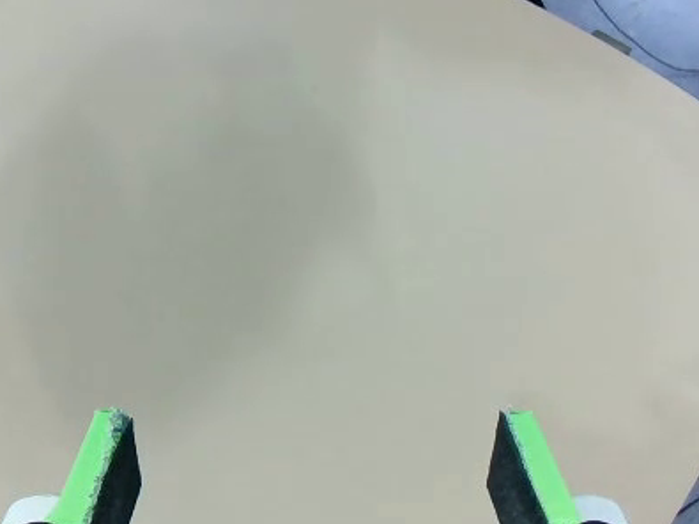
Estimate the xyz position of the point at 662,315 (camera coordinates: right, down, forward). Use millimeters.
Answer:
(222, 38, 418)

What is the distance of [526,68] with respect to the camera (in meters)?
0.494

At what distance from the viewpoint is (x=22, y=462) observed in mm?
406

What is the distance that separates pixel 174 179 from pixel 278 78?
4.66 inches

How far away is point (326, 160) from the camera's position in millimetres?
474

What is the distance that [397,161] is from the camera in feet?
1.543

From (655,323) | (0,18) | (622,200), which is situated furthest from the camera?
(0,18)

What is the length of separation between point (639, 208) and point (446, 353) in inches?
7.25

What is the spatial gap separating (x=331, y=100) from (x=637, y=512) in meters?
0.375

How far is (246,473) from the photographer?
0.398 meters

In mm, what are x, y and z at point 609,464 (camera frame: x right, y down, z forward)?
(173, 132, 386)

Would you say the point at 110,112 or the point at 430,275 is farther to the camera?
the point at 110,112

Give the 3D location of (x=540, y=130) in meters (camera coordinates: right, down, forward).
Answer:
(0.148, -0.101, 0.473)

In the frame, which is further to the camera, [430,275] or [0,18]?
[0,18]

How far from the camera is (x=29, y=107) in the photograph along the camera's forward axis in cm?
51.7

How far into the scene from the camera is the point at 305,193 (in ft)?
1.527

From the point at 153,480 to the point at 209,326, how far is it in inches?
4.47

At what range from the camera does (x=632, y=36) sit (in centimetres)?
153.7

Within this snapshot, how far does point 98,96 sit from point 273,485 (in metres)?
0.354

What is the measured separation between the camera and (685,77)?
4.874 feet

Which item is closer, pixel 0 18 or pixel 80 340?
pixel 80 340

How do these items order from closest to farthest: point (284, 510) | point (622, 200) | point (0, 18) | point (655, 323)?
point (284, 510) → point (655, 323) → point (622, 200) → point (0, 18)

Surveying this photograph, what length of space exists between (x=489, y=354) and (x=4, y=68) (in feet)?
1.660
